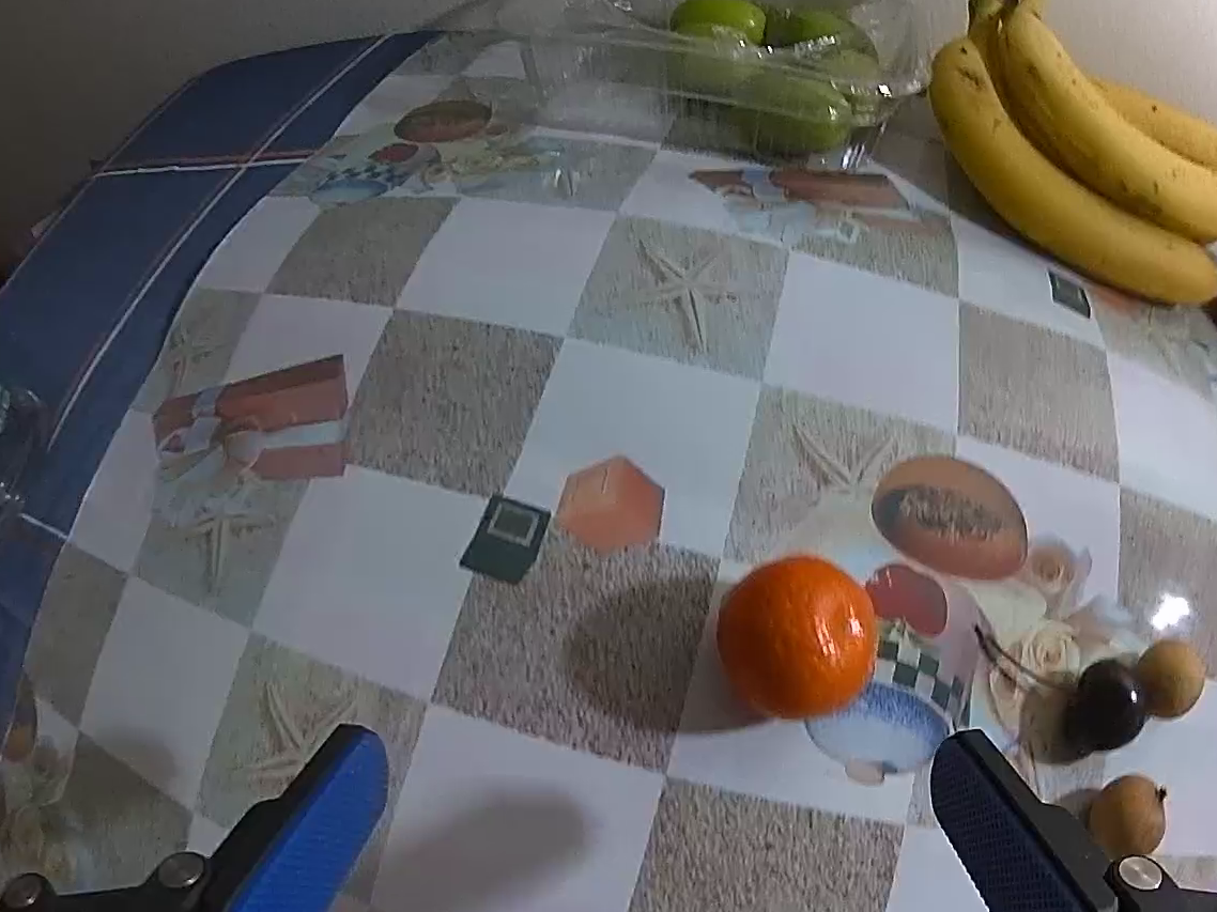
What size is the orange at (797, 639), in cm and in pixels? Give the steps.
Real size ≈ 3.8 cm
Edge pixels: (797, 556), (797, 717)
Apparent size = 717 - 556 = 161 px
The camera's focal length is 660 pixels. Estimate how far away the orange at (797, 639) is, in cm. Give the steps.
Depth = focal length · real size / apparent size = 660 · 3.8 / 161 = 15.6 cm
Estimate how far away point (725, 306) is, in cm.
21.7
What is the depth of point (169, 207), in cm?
26.7
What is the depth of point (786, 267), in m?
0.224
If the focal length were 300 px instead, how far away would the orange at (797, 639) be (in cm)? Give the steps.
Depth = focal length · real size / apparent size = 300 · 3.8 / 161 = 7.1 cm
